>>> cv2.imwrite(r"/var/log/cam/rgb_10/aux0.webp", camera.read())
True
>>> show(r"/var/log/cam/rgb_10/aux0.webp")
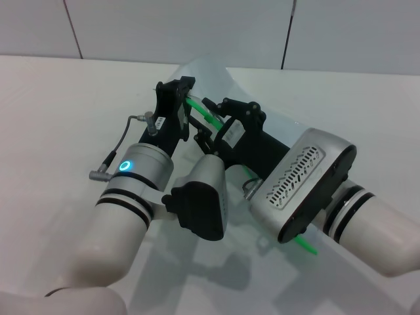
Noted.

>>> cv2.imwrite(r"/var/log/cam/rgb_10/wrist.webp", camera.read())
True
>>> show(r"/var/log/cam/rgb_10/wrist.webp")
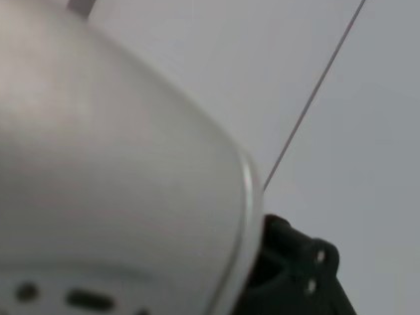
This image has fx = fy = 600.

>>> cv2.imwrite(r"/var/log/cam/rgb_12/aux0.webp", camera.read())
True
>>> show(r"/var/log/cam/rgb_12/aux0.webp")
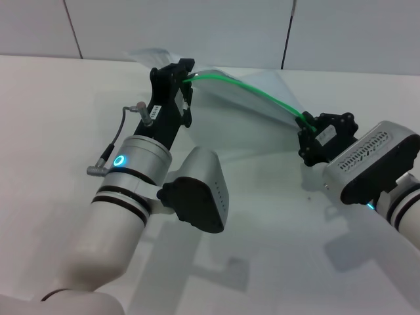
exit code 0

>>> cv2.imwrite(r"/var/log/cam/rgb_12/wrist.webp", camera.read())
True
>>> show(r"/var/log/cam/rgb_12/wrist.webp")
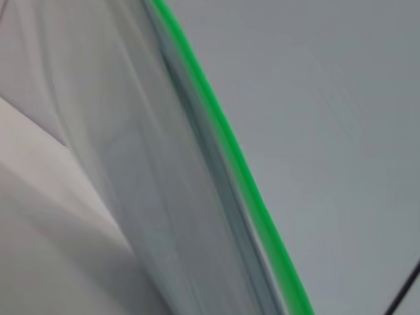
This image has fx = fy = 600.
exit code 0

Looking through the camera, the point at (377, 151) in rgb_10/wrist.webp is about forty-five centimetres away.
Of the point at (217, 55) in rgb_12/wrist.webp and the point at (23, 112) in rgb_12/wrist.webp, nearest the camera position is the point at (217, 55) in rgb_12/wrist.webp.
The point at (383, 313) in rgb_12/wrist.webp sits thirty-seven centimetres from the camera.
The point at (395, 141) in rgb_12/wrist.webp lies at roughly thirty-seven centimetres from the camera.
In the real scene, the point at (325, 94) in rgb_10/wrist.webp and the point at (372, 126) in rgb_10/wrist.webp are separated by five centimetres, point to point.
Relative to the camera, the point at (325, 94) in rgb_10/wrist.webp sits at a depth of forty-eight centimetres.
